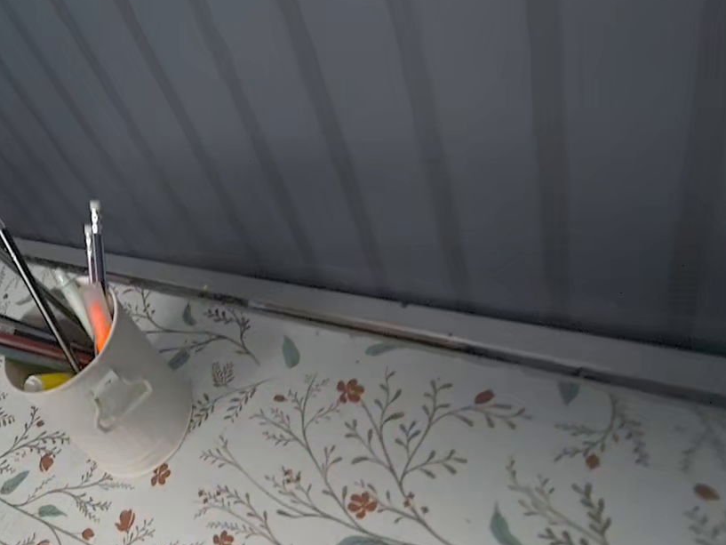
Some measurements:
does the camera sit more than 0.8 m from the surface at (4, 108)
Reply YES or NO. NO
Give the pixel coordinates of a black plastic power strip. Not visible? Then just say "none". none
Which object lies further away from the lens, the surface at (406, 238) or the pen cup? Not visible? Then just say "none". the surface at (406, 238)
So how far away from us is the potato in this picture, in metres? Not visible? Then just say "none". none
